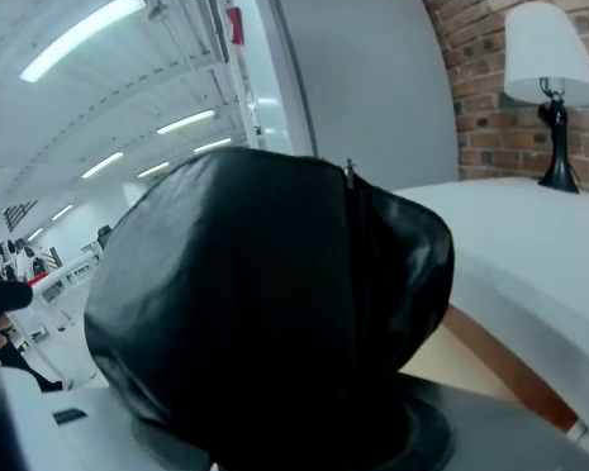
The 3D distance between point 195,103 and point 213,104 comes to 0.469 metres.
The 3D distance between point 305,95 and point 370,98 comes to 0.158 metres.
The 3D distance between point 414,132 and point 224,103 comes to 4.855 metres.
From the camera, point 242,98 is more distant than point 370,98 by 0.411 metres.
Point 224,103 lies at roughly 3.946 metres from the camera.
The camera is separated from point 213,104 by 3.782 metres.
Looking through the camera, point 195,103 is about 3.412 metres away.
Point 414,132 lies at roughly 0.446 metres from the camera.
